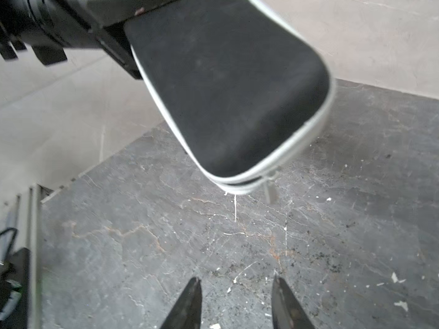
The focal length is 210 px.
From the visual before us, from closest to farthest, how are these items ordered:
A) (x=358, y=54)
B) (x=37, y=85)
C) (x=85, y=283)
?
(x=85, y=283) → (x=358, y=54) → (x=37, y=85)

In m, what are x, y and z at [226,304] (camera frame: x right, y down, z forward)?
(0.009, 0.158, 0.248)

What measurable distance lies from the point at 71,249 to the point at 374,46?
0.68 metres

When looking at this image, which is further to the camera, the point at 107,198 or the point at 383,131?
the point at 107,198

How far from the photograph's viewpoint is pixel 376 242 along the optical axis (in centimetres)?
23.5

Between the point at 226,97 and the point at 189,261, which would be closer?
the point at 226,97

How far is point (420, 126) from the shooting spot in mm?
321

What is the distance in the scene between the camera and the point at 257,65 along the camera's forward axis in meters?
0.10

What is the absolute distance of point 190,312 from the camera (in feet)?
0.24

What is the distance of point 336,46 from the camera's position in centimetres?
46.9

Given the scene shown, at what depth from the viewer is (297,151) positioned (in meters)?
0.09

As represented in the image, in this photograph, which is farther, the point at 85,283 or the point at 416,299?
the point at 85,283

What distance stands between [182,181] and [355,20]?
0.47 metres

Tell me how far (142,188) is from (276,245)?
29.2 cm

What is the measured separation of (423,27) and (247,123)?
0.46 meters

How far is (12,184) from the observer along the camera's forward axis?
551mm

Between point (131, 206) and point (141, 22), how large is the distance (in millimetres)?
338

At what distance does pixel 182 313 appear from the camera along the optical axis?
7.2 cm

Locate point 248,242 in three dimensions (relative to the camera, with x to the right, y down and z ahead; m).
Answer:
(0.042, 0.103, 0.289)

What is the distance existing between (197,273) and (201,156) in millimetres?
236

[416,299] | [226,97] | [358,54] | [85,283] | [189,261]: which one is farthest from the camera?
[358,54]

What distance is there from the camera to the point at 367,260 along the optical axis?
0.742 ft

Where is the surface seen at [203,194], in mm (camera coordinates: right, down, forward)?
(-27, 50, 377)
